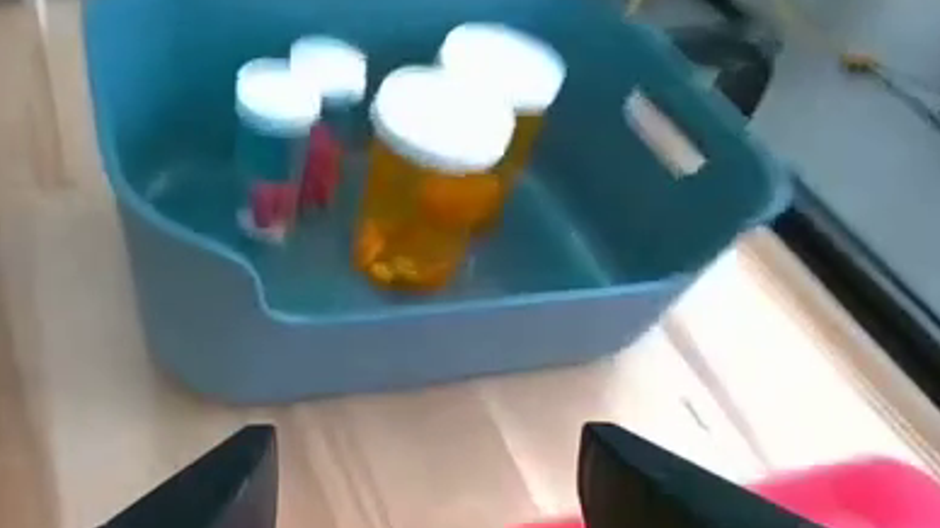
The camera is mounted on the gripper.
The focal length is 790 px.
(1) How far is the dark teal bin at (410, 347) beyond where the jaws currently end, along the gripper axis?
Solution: The fingertips would come level with the dark teal bin at (410, 347) after a forward move of 0.120 m.
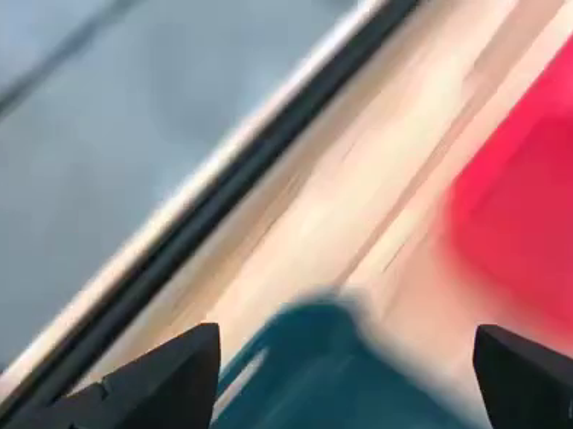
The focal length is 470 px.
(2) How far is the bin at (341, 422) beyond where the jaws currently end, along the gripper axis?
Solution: The fingertips would come level with the bin at (341, 422) after a forward move of 0.140 m.
